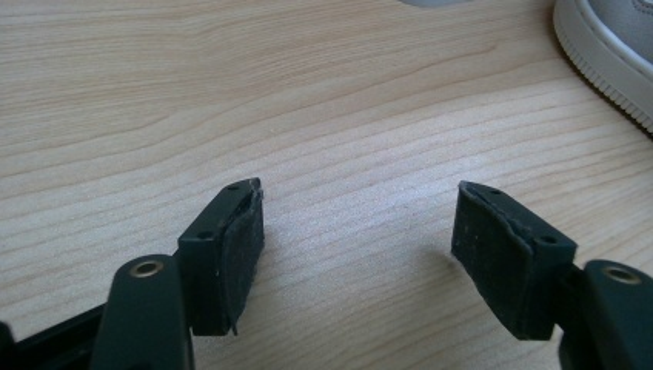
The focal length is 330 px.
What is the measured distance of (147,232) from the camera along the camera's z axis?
106 millimetres

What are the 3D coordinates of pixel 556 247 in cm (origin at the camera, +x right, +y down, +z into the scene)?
(4.4, 1.2, 6.3)

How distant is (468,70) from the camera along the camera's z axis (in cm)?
15.6

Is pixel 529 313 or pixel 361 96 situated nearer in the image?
pixel 529 313

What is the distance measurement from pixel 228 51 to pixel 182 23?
31 mm

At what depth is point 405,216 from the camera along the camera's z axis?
11.5 cm

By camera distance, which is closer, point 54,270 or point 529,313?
point 529,313

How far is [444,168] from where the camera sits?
0.126 meters

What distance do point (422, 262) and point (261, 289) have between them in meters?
0.051

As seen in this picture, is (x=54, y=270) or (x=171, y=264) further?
(x=54, y=270)

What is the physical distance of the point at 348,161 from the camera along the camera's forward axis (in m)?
0.125

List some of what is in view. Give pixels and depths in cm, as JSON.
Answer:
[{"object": "sneaker", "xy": [601, 54], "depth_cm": 14.4}]

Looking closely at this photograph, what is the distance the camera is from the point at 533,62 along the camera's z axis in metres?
0.161

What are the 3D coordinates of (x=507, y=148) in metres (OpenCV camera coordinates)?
(0.073, -0.014, 0.133)

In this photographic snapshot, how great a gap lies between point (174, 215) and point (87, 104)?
0.065 m

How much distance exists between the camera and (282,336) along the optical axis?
0.093m

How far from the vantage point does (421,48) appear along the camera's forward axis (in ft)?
0.529

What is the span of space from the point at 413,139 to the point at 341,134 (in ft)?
0.095
